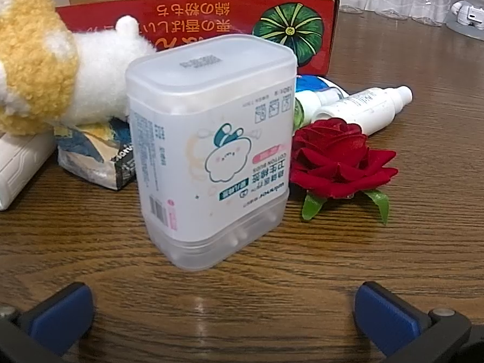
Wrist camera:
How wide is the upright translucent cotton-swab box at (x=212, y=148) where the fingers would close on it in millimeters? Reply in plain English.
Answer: It measures about 62 mm.
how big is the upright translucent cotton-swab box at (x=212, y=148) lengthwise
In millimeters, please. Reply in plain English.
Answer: That's around 90 mm.
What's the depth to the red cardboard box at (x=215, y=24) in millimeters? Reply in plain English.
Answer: Roughly 310 mm.
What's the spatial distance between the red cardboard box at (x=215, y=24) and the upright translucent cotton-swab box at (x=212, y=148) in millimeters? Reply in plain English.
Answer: 211 mm or so.
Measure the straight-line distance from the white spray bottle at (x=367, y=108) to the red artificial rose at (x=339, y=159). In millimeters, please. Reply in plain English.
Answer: approx 74 mm
